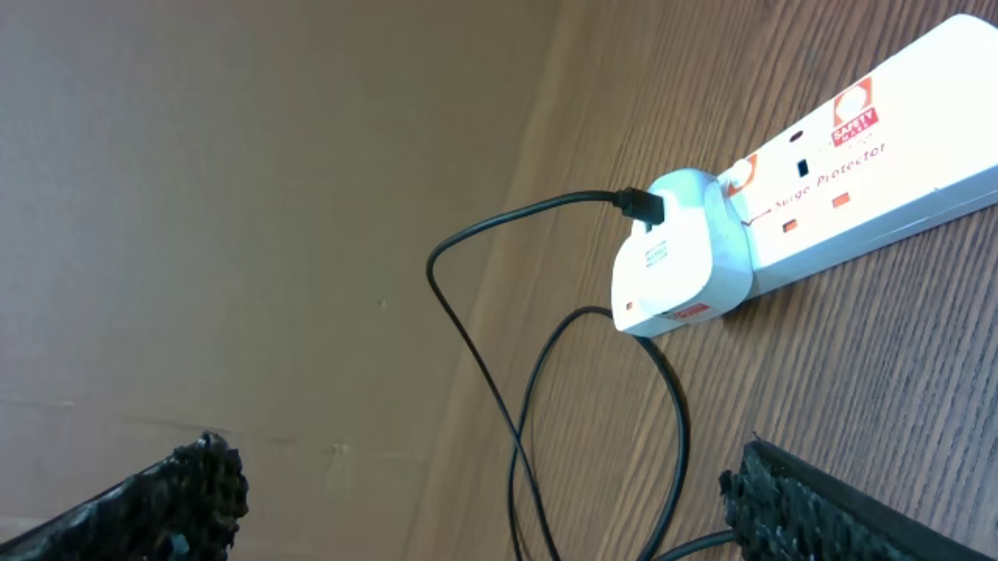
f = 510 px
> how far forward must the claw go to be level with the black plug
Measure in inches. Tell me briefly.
Roughly 6.3 in ahead of the tips.
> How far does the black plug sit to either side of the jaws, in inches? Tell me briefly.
2.7 in right, roughly.
